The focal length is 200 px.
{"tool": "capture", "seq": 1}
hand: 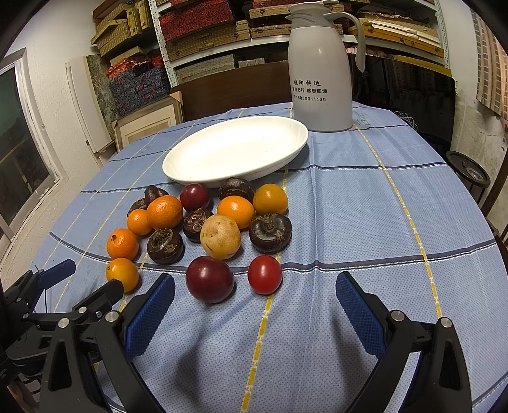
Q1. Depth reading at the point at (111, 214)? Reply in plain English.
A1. Roughly 30.9 cm from the viewpoint.

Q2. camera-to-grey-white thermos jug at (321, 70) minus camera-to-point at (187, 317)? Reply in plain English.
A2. Estimated 15.7 cm.

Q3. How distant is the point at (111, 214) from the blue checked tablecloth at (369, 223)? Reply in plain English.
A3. Somewhere around 41.0 cm.

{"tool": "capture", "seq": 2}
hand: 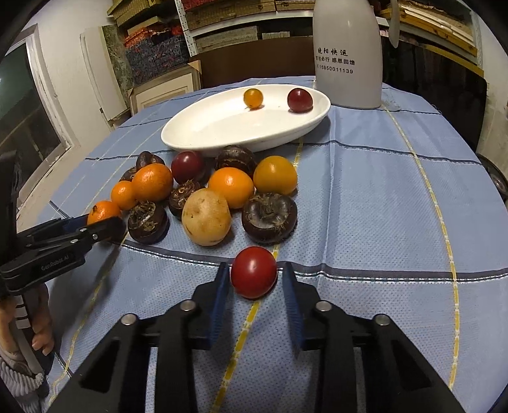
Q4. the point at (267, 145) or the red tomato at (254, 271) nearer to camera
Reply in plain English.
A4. Closer: the red tomato at (254, 271)

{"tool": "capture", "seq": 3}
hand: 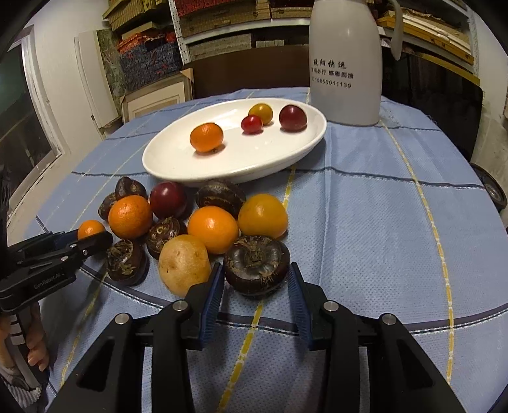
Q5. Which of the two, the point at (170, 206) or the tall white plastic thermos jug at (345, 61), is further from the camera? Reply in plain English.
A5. That's the tall white plastic thermos jug at (345, 61).

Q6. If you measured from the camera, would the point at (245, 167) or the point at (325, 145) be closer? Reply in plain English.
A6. The point at (245, 167) is the nearer one.

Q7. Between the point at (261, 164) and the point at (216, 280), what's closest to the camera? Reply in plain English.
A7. Closer: the point at (216, 280)

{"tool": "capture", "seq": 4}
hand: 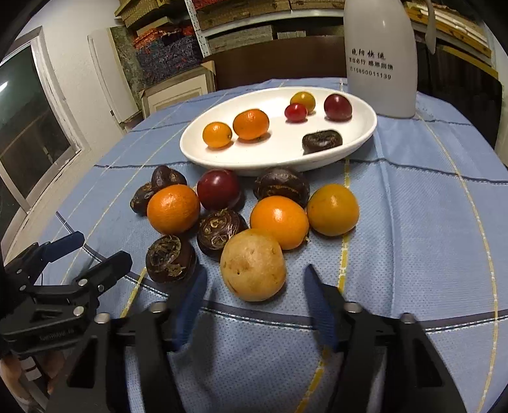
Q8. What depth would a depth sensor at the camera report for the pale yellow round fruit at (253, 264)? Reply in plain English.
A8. The pale yellow round fruit at (253, 264) sits about 9.9 cm away.

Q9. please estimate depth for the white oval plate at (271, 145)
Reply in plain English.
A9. Estimated at 23.2 cm.

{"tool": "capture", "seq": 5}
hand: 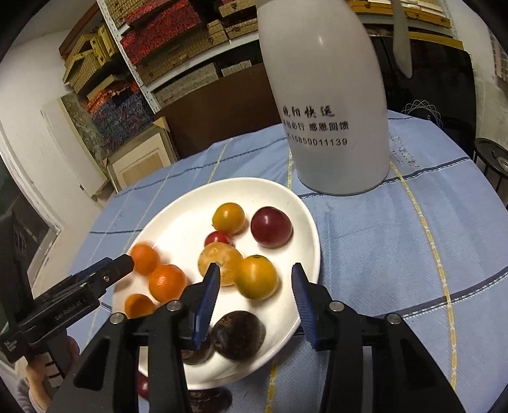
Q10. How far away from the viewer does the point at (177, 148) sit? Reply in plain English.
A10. I'd estimate 108.4 cm.

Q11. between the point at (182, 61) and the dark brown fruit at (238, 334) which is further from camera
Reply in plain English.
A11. The point at (182, 61) is further.

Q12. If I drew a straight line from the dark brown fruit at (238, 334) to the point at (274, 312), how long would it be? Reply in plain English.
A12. 3.9 cm or so.

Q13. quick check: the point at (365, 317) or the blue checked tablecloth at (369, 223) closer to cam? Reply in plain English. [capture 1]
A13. It looks like the point at (365, 317) is nearer.

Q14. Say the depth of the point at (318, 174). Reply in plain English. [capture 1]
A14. About 26.9 cm from the camera.

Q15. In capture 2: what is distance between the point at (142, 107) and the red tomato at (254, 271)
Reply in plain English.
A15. 157.0 cm or so.

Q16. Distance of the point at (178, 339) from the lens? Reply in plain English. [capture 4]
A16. The point at (178, 339) sits about 6.0 cm away.

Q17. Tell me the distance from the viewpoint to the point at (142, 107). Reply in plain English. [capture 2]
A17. Depth: 119.3 cm.

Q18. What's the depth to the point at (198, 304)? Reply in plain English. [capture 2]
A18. 8.0 cm.

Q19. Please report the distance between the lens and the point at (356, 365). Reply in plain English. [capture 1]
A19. Maybe 9.3 cm.

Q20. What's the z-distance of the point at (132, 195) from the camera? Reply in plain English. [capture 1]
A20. 33.9 cm, roughly.

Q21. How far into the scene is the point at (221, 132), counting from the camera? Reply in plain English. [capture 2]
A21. Around 28.5 cm.

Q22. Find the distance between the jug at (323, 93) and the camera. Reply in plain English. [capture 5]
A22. It's roughly 15.7 cm from the lens.

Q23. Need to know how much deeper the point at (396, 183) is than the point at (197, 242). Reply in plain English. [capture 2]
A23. The point at (396, 183) is 2.2 cm farther back.

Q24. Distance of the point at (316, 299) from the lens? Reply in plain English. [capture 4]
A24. The depth is 8.9 cm.

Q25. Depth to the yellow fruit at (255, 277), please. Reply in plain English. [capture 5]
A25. That's 14.7 cm.

